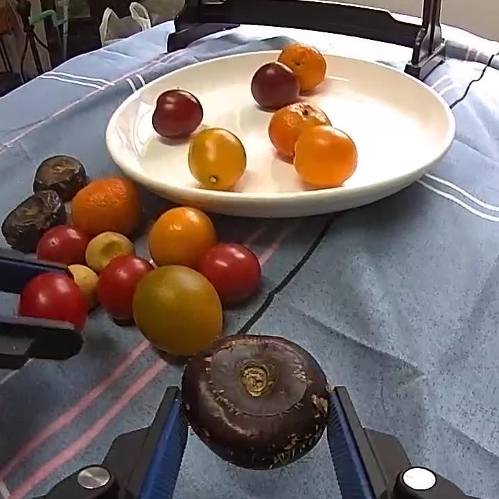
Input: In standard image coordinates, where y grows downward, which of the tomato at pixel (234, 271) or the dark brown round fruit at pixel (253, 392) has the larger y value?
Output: The dark brown round fruit.
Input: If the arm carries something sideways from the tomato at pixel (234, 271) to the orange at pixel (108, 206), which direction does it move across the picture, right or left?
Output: Left.
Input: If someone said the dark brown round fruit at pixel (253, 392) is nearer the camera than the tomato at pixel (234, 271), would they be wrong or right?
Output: Right.
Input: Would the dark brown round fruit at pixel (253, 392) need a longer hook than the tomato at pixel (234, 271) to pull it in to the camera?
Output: No.
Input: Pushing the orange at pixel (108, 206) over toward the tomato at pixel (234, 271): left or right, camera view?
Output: Right.
